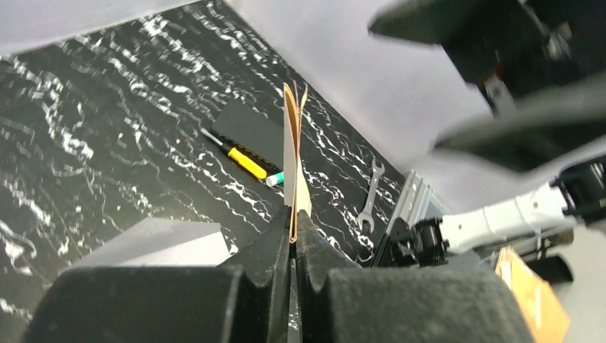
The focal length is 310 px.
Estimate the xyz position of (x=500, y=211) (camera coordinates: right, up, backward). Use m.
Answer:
(0.338, -0.061, -0.509)

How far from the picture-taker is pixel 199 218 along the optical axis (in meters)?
0.506

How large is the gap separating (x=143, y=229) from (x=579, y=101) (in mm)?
457

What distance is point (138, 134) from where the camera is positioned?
51.8 centimetres

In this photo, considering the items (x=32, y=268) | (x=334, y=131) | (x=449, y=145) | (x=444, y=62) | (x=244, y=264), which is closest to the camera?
(x=244, y=264)

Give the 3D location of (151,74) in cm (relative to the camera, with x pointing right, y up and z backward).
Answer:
(-27.9, 19.1, -58.7)

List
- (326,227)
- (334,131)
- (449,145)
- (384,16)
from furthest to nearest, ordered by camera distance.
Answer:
(334,131) → (326,227) → (384,16) → (449,145)

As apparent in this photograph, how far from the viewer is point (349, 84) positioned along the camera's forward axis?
821mm

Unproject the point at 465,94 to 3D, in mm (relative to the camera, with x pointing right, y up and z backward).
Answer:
(384, 182, -701)

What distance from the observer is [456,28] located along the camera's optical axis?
0.201 metres

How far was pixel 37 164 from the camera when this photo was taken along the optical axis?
422 millimetres

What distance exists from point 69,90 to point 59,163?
13.5cm

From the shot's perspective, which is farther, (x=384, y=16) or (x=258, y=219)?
(x=258, y=219)

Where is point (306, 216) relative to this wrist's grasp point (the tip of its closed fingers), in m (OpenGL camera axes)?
(0.006, 0.000, 0.023)

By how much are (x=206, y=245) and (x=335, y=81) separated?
55.8cm

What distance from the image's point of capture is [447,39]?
0.208 meters

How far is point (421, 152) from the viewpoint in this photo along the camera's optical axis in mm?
839

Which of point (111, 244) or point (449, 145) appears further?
point (111, 244)

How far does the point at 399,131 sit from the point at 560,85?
66.7 cm

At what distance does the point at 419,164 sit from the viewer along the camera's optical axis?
870 millimetres

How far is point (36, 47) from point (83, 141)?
0.185 m

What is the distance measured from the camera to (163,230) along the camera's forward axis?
46.1 cm

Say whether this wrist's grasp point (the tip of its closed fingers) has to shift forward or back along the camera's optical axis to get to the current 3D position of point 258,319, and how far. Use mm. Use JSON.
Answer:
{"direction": "back", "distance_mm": 99}

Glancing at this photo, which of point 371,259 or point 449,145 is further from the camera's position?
point 371,259

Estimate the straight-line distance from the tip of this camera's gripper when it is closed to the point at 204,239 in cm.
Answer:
38.2

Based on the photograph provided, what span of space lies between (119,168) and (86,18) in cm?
29.4

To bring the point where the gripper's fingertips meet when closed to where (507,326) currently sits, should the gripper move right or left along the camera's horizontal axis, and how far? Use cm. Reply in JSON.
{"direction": "right", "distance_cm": 2.3}
